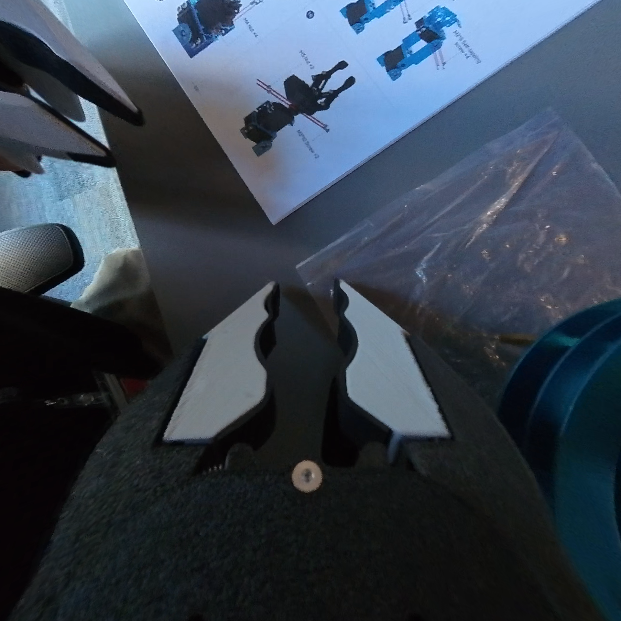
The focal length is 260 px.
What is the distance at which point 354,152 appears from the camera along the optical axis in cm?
16.0

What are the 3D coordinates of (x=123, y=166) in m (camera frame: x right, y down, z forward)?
(-0.125, -0.096, 0.174)

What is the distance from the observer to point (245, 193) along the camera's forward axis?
6.50 inches

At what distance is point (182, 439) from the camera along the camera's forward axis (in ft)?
0.204

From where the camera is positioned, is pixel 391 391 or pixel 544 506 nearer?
pixel 544 506

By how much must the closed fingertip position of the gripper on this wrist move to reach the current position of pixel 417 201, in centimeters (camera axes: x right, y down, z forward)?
(6.5, -5.0, 0.3)

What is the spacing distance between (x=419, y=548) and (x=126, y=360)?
339 mm

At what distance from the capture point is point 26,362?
0.713 ft

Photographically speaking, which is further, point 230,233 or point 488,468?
point 230,233

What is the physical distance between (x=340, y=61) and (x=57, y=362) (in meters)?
0.330

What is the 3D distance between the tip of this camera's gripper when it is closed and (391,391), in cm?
9.1

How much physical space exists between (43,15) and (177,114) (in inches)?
2.86

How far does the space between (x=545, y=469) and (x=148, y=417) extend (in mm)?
113

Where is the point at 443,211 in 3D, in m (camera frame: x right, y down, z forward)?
(0.078, -0.058, 0.153)

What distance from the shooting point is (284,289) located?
16.0 centimetres

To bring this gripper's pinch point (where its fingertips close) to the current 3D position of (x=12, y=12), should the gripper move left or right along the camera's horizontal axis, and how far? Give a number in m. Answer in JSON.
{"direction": "left", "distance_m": 0.111}

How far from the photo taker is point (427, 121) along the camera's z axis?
0.157m

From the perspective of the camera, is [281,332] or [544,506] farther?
[281,332]

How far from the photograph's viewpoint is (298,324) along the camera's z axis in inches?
6.21

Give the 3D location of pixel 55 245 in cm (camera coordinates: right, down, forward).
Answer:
(-30.6, -7.9, 31.3)

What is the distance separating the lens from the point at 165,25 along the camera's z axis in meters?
0.173

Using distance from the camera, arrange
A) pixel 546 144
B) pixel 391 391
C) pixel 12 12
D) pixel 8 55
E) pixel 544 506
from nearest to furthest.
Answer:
pixel 544 506
pixel 391 391
pixel 12 12
pixel 8 55
pixel 546 144

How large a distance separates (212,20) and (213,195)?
0.116 meters

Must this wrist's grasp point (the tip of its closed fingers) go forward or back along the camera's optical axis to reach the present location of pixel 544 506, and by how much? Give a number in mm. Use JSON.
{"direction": "back", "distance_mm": 102}

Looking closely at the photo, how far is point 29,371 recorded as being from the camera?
218mm

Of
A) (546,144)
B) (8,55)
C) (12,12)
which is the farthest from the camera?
(546,144)

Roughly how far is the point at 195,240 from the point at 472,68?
198mm
